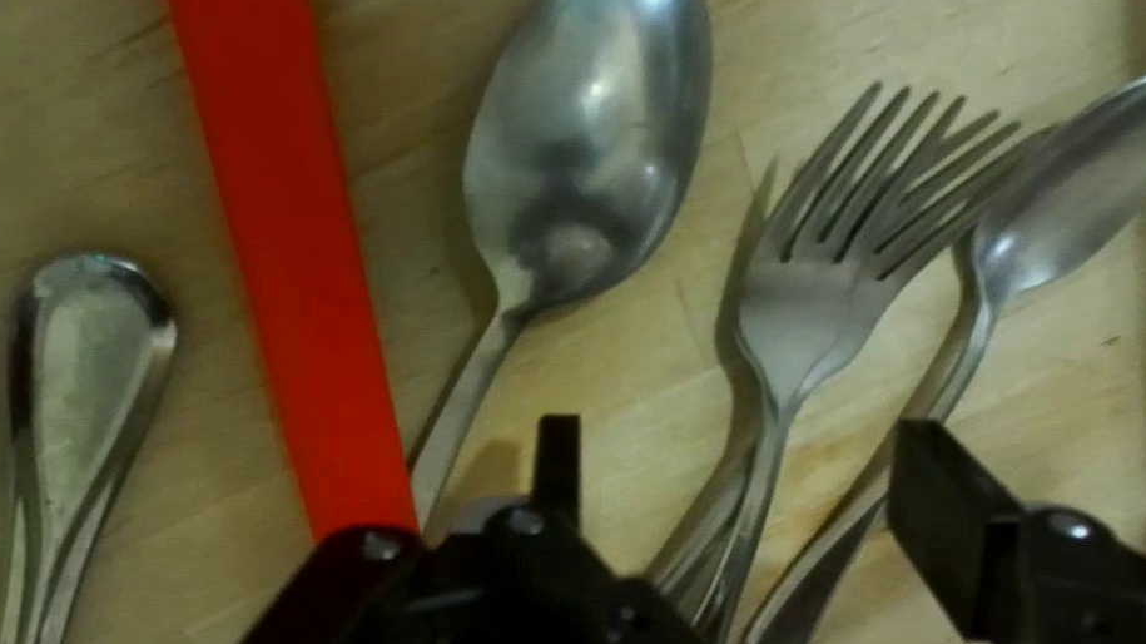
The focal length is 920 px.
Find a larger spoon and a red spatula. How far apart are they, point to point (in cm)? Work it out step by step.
Larger spoon: pixel (590, 130), depth ≈ 15.8 cm
Red spatula: pixel (284, 231), depth ≈ 15.0 cm
Offset in the image plane ≈ 5.3 cm
Depth offset = 15.8 - 15.0 = 0.8 cm
Straight-line distance = √(offset in the image plane² + depth offset²) = √(5.3² + 0.8²) = 5.4 cm
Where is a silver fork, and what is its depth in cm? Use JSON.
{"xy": [804, 305], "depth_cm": 19.5}
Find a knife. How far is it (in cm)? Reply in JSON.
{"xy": [79, 391], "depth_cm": 15.7}
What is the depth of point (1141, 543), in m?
0.268
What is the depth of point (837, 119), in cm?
18.1
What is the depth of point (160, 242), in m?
0.156
